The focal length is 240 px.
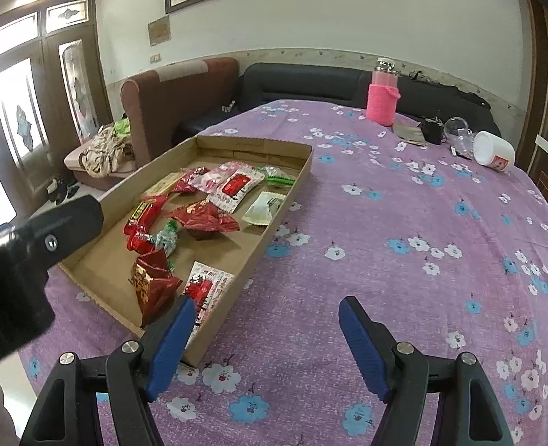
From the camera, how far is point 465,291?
0.580ft

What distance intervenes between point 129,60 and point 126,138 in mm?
1384

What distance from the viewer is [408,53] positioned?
112.7 cm

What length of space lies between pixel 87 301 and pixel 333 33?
188.0 cm

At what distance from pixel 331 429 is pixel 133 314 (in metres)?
0.17

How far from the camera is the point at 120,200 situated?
0.26m

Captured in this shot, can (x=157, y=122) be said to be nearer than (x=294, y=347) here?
No

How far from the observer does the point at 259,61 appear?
5.205 ft

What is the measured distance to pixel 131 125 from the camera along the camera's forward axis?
1140 mm

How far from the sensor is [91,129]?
222.9 centimetres

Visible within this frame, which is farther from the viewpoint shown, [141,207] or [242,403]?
[141,207]

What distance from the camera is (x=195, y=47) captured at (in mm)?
1659

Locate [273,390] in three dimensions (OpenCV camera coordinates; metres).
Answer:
(0.000, 0.107, 0.127)

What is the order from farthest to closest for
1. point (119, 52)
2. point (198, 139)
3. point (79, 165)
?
1. point (119, 52)
2. point (79, 165)
3. point (198, 139)

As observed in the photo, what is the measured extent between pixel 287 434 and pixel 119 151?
1.77m

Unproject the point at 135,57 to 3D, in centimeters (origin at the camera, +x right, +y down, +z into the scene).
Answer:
(-153.2, -189.7, 189.0)

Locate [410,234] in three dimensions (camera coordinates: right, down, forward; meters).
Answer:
(0.155, 0.011, 0.241)

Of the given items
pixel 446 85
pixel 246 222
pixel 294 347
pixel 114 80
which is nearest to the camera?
pixel 294 347

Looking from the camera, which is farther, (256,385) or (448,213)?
(448,213)

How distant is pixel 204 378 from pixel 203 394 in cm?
1.2

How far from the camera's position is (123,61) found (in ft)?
6.41

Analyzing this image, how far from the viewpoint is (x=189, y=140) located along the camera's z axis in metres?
0.37

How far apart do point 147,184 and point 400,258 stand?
32.8 cm
